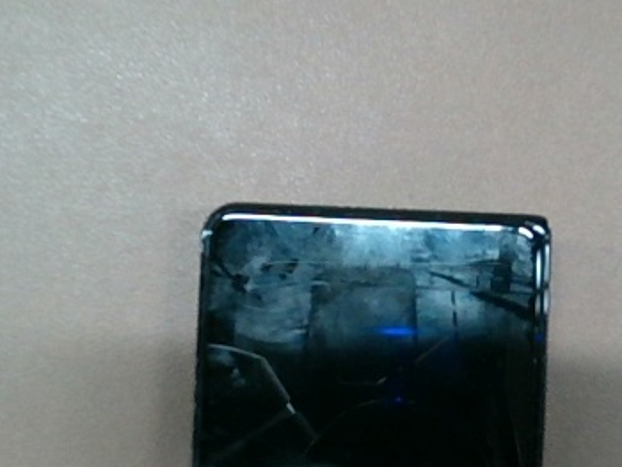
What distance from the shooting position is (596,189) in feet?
0.504

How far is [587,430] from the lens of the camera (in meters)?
0.152

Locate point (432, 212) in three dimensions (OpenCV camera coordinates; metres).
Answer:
(0.024, -0.004, 0.133)

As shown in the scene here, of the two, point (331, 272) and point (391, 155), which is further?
point (391, 155)

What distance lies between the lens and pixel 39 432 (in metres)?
0.154

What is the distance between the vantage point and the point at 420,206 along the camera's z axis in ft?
0.506

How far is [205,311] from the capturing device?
0.135 meters

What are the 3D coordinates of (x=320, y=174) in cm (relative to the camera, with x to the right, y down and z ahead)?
(0.3, -1.3, 15.5)

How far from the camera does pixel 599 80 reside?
155mm

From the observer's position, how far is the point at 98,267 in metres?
0.155

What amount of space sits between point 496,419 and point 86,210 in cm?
9.7

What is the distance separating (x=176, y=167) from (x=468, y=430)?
0.272 ft

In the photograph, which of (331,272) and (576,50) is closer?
(331,272)

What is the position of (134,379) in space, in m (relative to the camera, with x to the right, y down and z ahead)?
(-0.038, 0.032, 0.154)

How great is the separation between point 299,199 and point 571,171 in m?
0.063

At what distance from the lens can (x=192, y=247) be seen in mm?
155

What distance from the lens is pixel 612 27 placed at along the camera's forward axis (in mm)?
155

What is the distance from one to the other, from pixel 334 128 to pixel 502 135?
0.038m

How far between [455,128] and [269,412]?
2.93 inches

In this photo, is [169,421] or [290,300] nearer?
[290,300]

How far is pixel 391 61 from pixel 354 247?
4.8cm
